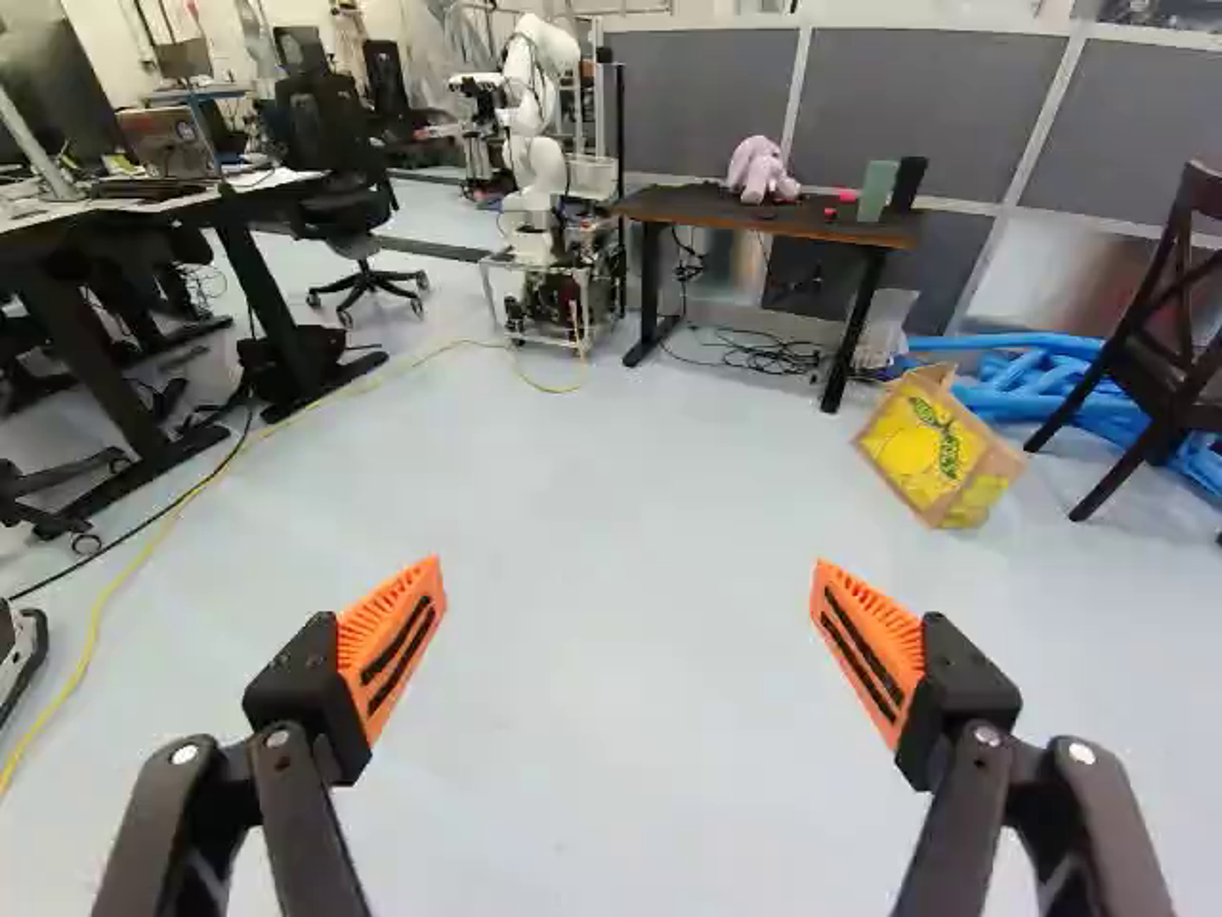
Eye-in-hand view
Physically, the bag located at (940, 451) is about 0.45m in length.
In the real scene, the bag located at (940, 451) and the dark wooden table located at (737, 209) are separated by 1.05m, point to point.
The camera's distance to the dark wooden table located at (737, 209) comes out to 1.60m.
